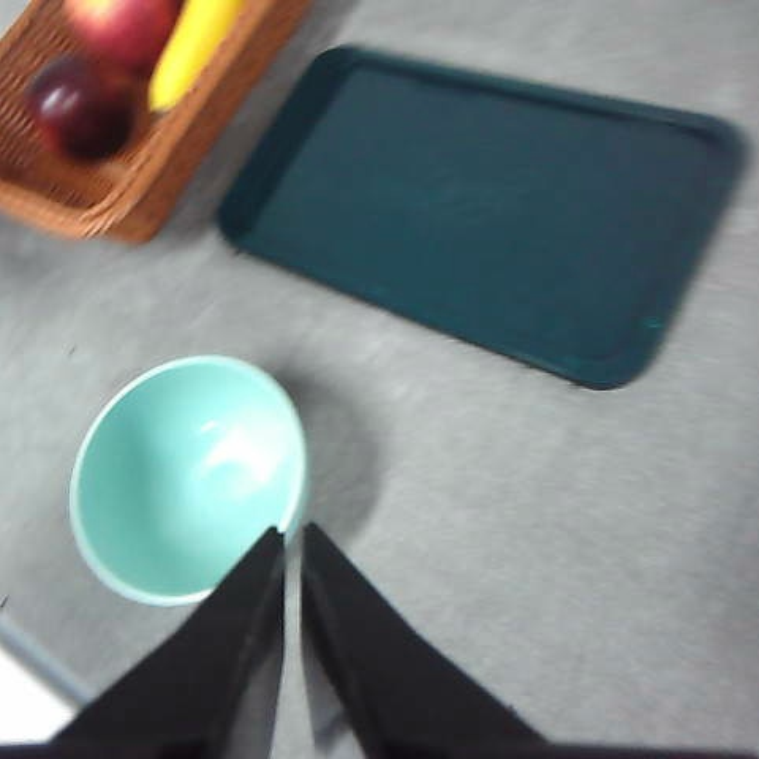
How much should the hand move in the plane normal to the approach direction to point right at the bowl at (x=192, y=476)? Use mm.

Left by 54 millimeters, down by 121 millimeters.

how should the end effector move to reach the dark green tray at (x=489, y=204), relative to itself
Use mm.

Right by 111 millimeters, up by 18 millimeters, forward by 302 millimeters.

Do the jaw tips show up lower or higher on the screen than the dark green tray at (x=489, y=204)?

Lower.

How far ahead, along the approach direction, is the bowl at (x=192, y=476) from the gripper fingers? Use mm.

242 millimeters.

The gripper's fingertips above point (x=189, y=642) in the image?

Yes.

